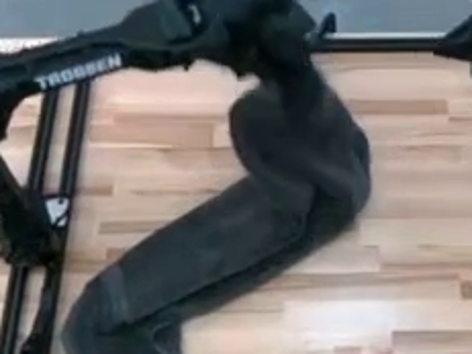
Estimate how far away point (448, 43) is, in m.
0.74
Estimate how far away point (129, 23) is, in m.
0.71
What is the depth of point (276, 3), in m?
0.74
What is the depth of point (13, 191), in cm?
82.7
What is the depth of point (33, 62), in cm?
67.5
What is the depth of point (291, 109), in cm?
79.6
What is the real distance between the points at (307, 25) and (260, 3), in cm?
8.6
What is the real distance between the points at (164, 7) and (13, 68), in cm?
17.0
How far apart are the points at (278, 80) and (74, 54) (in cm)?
25.7
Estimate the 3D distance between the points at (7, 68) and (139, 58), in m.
0.13
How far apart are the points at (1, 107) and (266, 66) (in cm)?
30.5
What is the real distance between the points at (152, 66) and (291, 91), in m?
0.17
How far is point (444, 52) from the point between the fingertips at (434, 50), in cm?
1.7
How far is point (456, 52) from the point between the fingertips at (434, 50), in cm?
3.3
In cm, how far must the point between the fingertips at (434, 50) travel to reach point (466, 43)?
5.7
